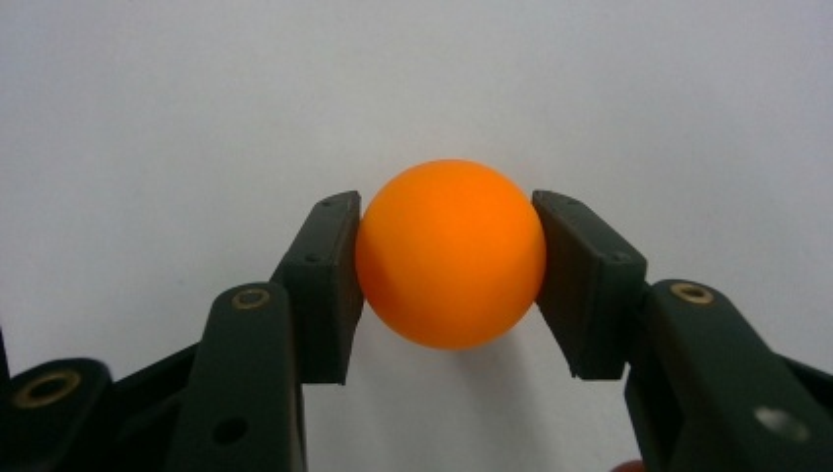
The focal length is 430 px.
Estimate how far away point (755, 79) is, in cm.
15.3
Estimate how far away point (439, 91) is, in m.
0.153
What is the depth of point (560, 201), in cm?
10.1
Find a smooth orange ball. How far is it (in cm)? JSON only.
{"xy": [448, 240], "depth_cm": 8.7}
